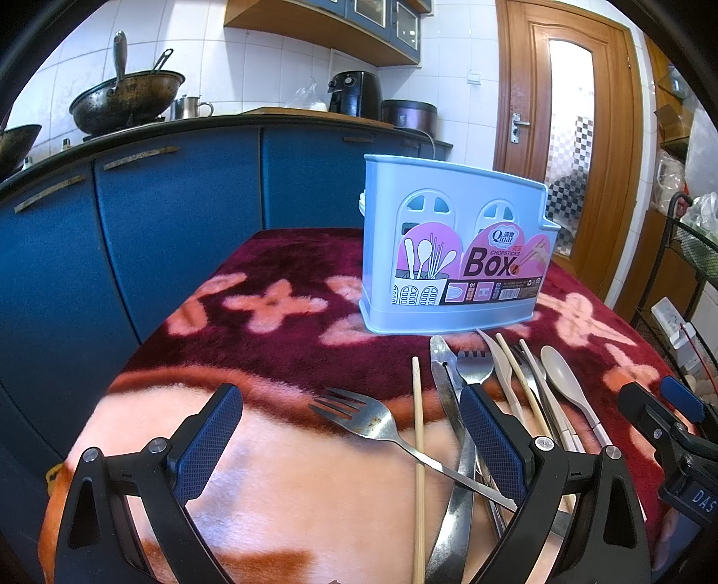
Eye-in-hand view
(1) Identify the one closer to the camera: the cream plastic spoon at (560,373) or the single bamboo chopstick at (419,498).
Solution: The single bamboo chopstick
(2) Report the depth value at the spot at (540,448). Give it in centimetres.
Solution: Around 6.1 centimeters
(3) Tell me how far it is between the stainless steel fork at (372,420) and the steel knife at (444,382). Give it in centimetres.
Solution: Around 6.3 centimeters
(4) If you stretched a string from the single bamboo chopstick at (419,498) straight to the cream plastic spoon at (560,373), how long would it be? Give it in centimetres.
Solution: Around 14.5 centimeters
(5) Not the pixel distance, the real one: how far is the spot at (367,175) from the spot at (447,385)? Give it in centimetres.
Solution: Around 16.2 centimeters
